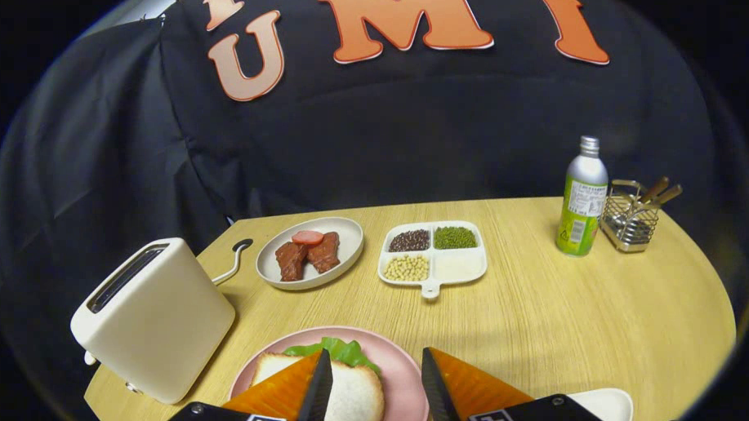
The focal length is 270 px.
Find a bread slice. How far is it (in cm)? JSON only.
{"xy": [357, 397], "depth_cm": 19.5}
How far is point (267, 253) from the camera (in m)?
0.489
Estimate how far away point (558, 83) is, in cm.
36.6
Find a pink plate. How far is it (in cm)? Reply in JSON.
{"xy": [412, 401], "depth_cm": 19.7}
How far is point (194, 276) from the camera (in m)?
0.281
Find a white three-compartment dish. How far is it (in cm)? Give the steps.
Position in the image: (459, 263)
Edges: (378, 264), (486, 256)
Size in the image = sqrt((486 - 378)^2 + (264 - 256)^2) = 108 px
Real size ≈ 15.9 cm
Distance from the camera = focal length * real size / size in the image = 270 * 15.9 / 108 = 39.8 cm
